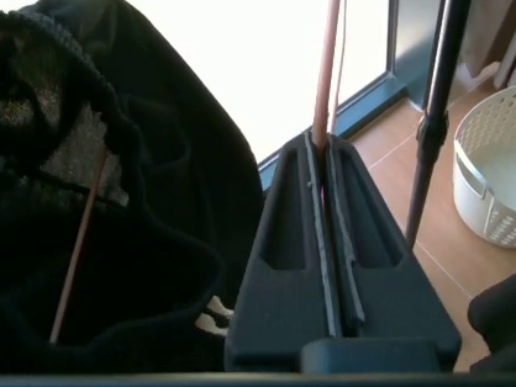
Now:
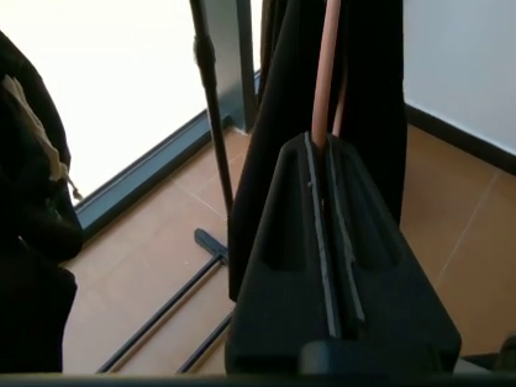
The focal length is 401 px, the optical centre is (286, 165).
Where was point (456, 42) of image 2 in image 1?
out of view
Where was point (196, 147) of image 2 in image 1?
[364, 122]
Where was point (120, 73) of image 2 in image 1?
[292, 44]
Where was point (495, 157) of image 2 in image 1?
out of view
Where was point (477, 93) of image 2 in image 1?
out of view
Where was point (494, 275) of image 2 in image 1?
out of view
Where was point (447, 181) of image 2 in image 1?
out of view
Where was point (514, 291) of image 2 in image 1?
out of view
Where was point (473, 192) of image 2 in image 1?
out of view
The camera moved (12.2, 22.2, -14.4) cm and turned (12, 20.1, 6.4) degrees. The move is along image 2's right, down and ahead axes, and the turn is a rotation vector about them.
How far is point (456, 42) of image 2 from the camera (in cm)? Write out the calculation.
Same point in image 1: out of view, so can't triangulate
Estimated depth ≈ 135.0 cm
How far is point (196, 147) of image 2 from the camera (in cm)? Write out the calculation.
Same point in image 1: (364, 122)
Lens distortion: small
With the camera's turn undone = (364, 122) rotated by (-12, -20.1, -6.4) degrees = (221, 207)
Shift in y = 207 − 147 = 60 px
Pixels from centre = 207 − 165 = 42 px
Depth = (focal length × move down − pixels from centre × move ahead) / shift = (401 × 22.2 − 42 × (-14.4)) / 60 = (8902.2 − (-604.8)) / 60 = 9507 / 60 = 158.4 cm
